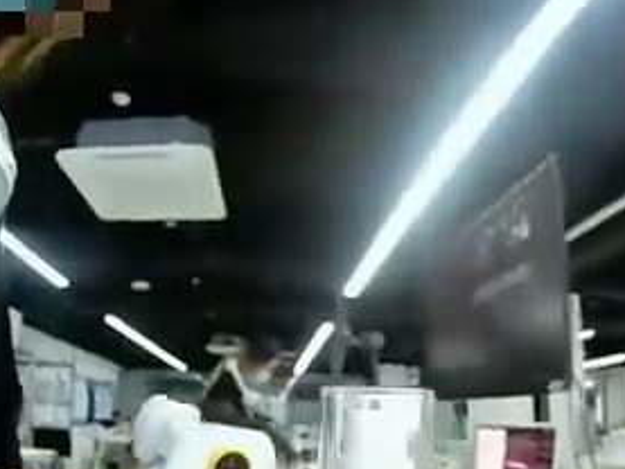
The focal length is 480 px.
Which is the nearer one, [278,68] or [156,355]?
[278,68]

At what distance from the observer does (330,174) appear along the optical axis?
336.2 cm

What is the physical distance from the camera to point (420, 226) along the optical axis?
396.6 centimetres

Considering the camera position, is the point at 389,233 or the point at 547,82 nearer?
the point at 547,82

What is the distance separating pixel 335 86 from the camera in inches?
102.38

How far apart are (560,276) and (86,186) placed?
3046mm

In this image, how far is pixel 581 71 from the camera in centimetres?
216.8

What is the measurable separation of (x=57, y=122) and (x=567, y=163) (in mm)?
3421

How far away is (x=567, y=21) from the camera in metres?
1.563

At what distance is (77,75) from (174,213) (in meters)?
1.278

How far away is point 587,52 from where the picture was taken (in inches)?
80.56

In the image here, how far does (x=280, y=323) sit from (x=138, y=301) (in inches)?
74.82

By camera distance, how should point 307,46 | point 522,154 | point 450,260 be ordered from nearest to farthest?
point 450,260, point 307,46, point 522,154

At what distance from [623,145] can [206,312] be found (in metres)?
5.099

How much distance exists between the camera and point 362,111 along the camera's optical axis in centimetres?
276.3

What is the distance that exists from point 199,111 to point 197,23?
0.685m

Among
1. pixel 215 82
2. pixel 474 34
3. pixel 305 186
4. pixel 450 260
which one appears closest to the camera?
pixel 450 260

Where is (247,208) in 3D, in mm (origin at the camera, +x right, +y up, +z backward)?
(-525, 218, -3820)

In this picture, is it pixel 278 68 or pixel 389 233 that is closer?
pixel 278 68

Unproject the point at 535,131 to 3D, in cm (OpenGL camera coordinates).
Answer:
(135.5, 69.8, -271.4)

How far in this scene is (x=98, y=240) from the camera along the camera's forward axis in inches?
169.81

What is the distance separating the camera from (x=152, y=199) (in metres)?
3.175

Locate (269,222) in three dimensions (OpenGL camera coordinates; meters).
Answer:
(-0.359, 0.109, -4.005)
